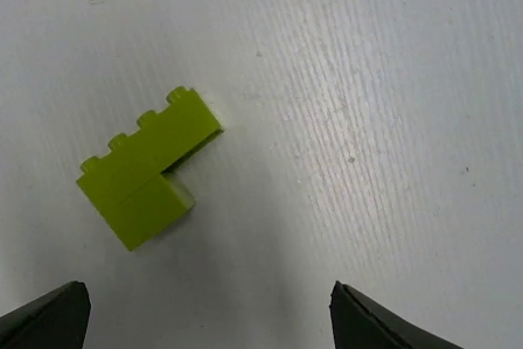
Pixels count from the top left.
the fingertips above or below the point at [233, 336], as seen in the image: above
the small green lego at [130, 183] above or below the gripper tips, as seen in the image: above
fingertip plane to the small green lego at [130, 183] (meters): 0.06
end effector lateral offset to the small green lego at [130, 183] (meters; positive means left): +0.04
